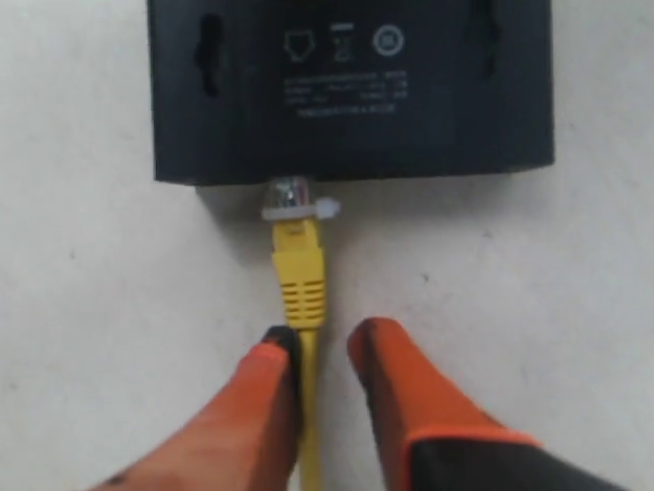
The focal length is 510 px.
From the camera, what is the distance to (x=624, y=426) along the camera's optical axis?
0.438ft

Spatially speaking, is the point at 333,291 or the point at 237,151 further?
the point at 333,291

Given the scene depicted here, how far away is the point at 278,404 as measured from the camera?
3.77 inches

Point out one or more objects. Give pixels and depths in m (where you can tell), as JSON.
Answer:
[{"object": "box-end plug", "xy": [293, 198], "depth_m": 0.110}, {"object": "box", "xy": [351, 98], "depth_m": 0.105}, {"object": "cable", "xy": [300, 277]}]

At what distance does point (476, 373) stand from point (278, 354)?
0.060 meters

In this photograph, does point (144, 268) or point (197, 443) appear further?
point (144, 268)

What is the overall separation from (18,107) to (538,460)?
146 millimetres

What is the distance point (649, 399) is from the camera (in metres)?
0.132

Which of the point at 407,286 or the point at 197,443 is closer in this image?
the point at 197,443

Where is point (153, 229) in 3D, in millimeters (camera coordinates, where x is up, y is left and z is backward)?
(4, 47, -139)

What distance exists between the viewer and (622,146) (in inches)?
5.06

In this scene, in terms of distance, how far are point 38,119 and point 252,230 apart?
65 millimetres

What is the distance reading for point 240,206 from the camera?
137mm

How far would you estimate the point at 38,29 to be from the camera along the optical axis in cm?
13.7

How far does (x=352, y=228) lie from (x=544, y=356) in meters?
0.059

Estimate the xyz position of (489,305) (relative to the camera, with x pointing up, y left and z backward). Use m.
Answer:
(-0.015, -0.042, -0.134)

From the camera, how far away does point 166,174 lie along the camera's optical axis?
109 mm

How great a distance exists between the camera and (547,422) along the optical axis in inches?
5.30
